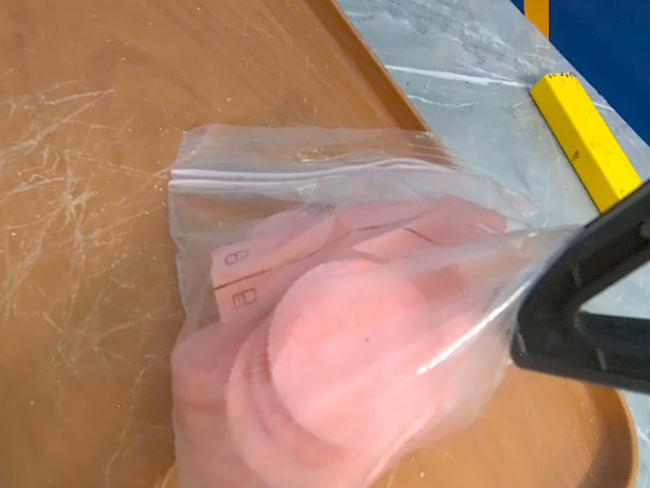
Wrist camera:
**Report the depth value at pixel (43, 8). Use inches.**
approximately 8.7 inches

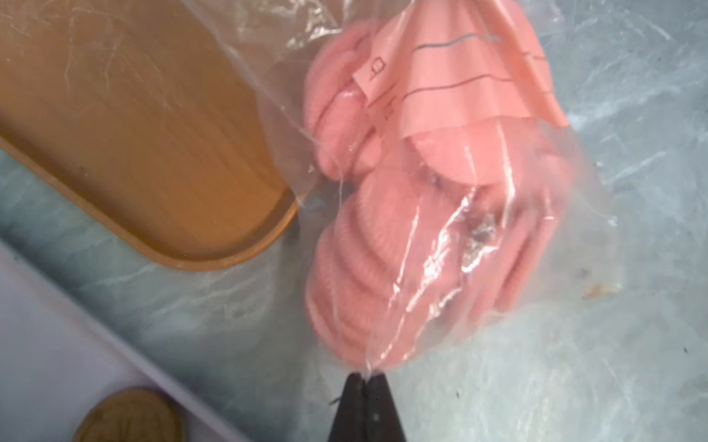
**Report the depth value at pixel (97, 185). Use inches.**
approximately 5.8 inches

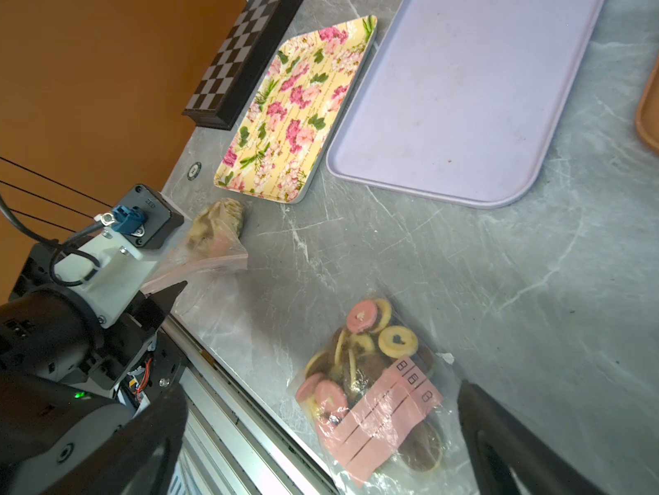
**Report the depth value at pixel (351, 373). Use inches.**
approximately 8.7 inches

